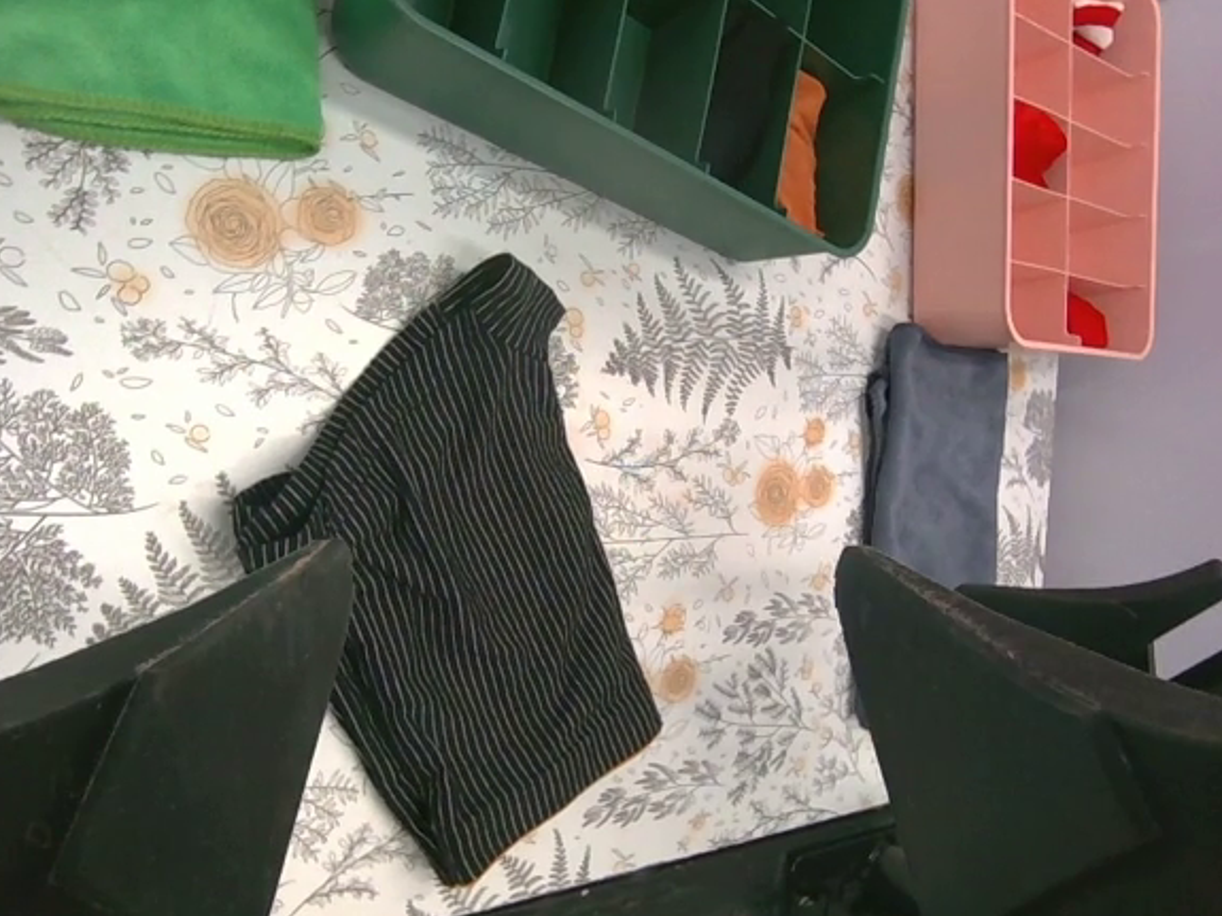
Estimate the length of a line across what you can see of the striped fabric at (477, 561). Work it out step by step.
Physical size ≈ 24.6 cm
Edge pixels: (365, 372), (602, 773)
Size in the image = √((602 - 365)² + (773 - 372)²) = 466 px
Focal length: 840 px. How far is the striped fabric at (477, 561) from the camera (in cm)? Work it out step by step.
Distance = focal length × physical size / size in the image = 840 × 24.6 / 466 = 44.3 cm
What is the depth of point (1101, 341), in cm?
70.4
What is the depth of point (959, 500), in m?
0.67
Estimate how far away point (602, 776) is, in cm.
48.7
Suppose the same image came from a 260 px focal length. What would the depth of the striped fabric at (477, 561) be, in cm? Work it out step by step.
Distance = focal length × physical size / size in the image = 260 × 24.6 / 466 = 13.7 cm
